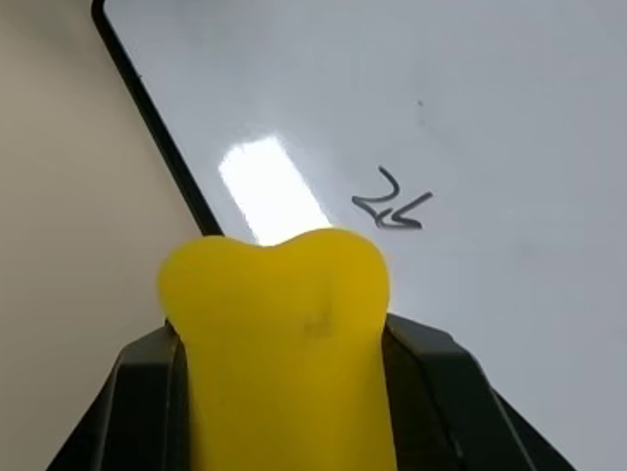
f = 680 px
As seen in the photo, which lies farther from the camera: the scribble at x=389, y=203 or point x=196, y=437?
scribble at x=389, y=203
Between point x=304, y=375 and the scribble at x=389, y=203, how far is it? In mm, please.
123
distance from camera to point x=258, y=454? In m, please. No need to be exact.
0.08
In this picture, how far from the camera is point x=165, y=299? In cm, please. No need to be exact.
9
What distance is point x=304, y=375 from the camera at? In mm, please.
88
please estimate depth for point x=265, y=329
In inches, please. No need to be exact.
4
